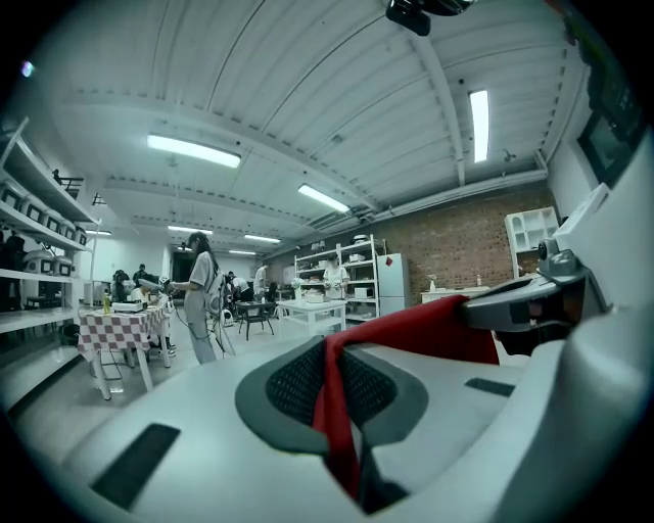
Comparing how far the point at x=341, y=251 and the point at x=429, y=293 are from the camera, the farther is the point at x=341, y=251.
Seen from the camera, the point at x=380, y=183 lies at a depth of 2.88 m.
Between the point at x=415, y=274 and the point at x=319, y=181, the lens is nearest to the point at x=319, y=181.
Seen from the camera, the point at x=391, y=304 lies at a depth of 2.93 m.
Looking through the camera, the point at x=211, y=204 is about 2.97 m away.
